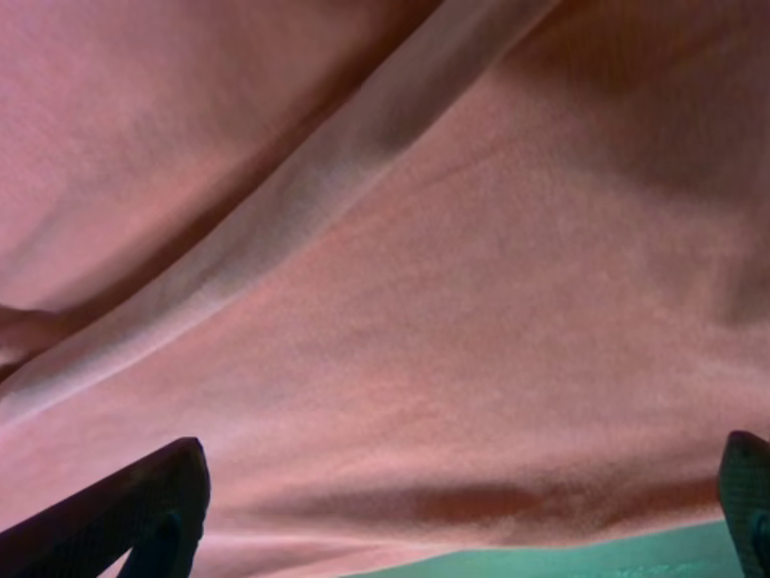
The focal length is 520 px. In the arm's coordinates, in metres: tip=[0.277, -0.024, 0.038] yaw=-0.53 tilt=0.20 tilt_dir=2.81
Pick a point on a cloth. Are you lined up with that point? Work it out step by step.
Cloth: at (451, 249)
Spot straight below the gripper: (497, 332)
Error right in the image ≈ -0.012 m
Error up in the image ≈ 0.023 m
Image right, in the arm's axes = (cos(yaw), sin(yaw)) = (cos(-0.53), sin(-0.53)) = (0.863, -0.506)
Image up, in the arm's axes = (-sin(yaw), cos(yaw)) = (0.506, 0.863)
Move = error right × image right + error up × image up = -0.012 × (0.863, -0.506) + 0.023 × (0.506, 0.863) = (0.001, 0.026) m
Goal = tip + move = (0.277, -0.024) + (0.001, 0.026) = (0.278, 0.002) m
Length of the move = √(0.001² + 0.026²) = 0.026 m
Lined up (within 0.02 m)? 0.026 ≥ 0.02, so no
